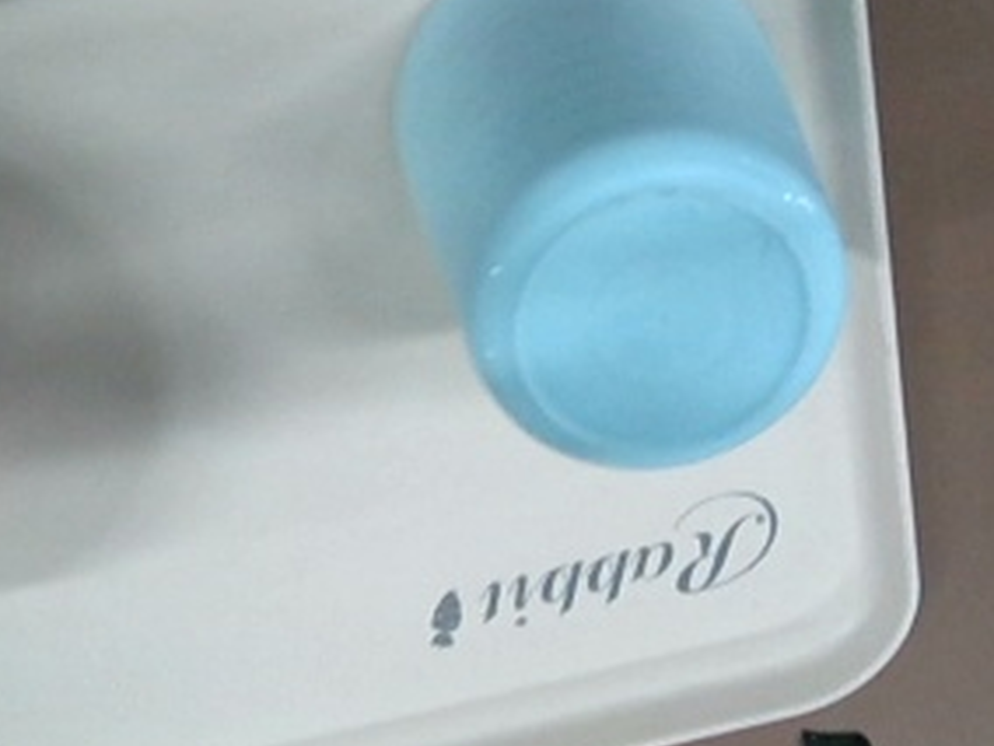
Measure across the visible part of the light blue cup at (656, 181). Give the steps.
Real span ≈ 5.7 cm
Opposite edges: (442, 262), (799, 129)
Span in pixels = √((799 − 442)² + (262 − 129)²) = 381 px
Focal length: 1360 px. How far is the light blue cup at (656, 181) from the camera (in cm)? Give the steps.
Distance from the camera = focal length × real span / span in pixels = 1360 × 5.7 / 381 = 20.3 cm
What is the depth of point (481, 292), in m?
0.20
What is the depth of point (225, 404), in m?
0.29
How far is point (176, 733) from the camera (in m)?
0.34
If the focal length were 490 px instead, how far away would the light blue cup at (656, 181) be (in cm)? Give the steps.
Distance from the camera = focal length × real span / span in pixels = 490 × 5.7 / 381 = 7.3 cm
